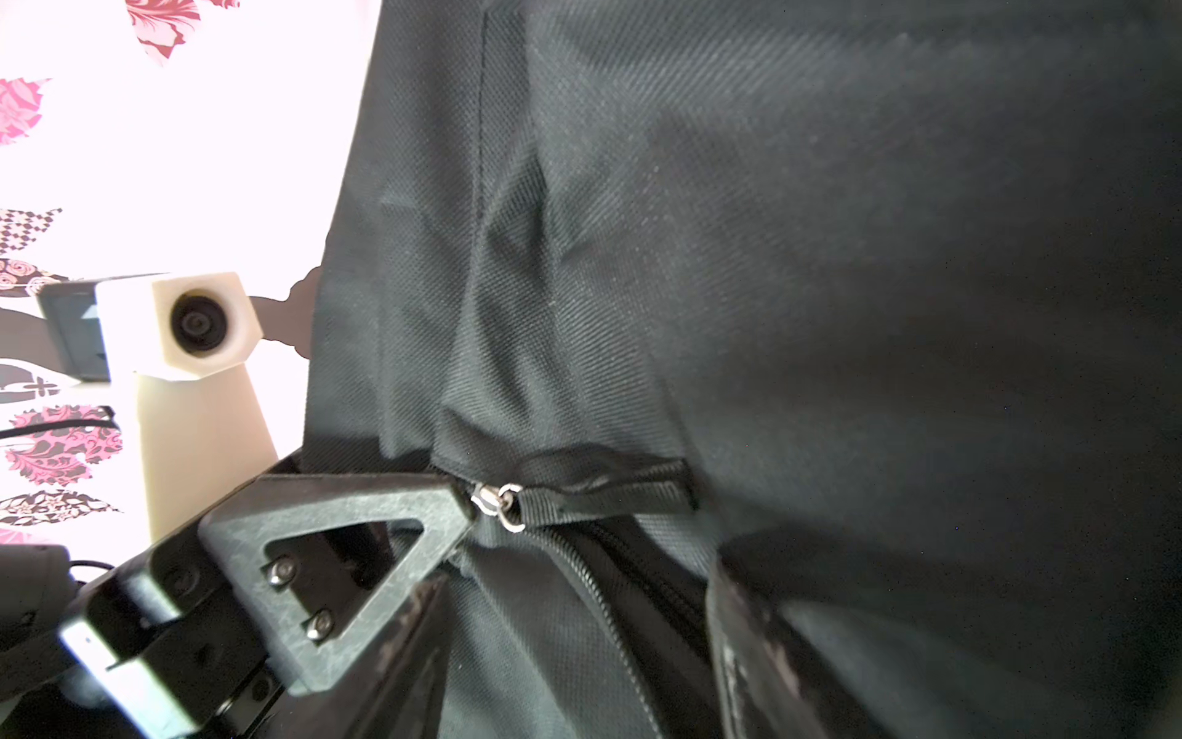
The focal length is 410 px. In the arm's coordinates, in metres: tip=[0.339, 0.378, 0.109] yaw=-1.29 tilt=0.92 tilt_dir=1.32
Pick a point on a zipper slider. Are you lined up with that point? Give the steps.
Zipper slider: at (493, 502)
Going straight down, the gripper lands at: (621, 574)
Error right in the picture ≈ -0.035 m
Error up in the picture ≈ 0.011 m
Picture right, in the arm's axes = (cos(yaw), sin(yaw)) = (cos(-1.29), sin(-1.29)) = (0.277, -0.961)
Picture up, in the arm's axes = (-sin(yaw), cos(yaw)) = (0.961, 0.277)
Move = error right × picture right + error up × picture up = -0.035 × (0.277, -0.961) + 0.011 × (0.961, 0.277) = (0.001, 0.037) m
Goal = tip + move = (0.339, 0.378) + (0.001, 0.037) = (0.340, 0.415) m
Distance to move = √(0.001² + 0.037²) = 0.037 m
Lined up (within 0.02 m)? 0.037 ≥ 0.02, so no
